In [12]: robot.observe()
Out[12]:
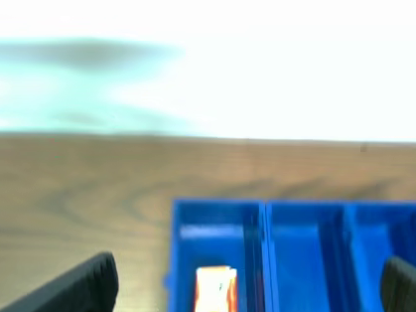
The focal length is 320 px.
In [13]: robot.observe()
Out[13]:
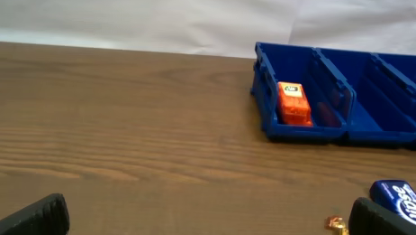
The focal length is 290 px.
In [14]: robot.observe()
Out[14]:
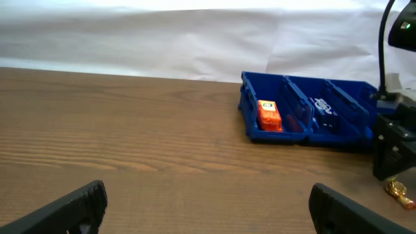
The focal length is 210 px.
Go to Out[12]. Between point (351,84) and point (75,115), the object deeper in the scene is point (75,115).
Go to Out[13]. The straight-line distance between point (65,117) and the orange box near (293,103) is 315 mm.
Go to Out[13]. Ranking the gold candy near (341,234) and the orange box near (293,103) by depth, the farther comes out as the orange box.
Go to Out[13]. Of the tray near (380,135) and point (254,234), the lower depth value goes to point (254,234).
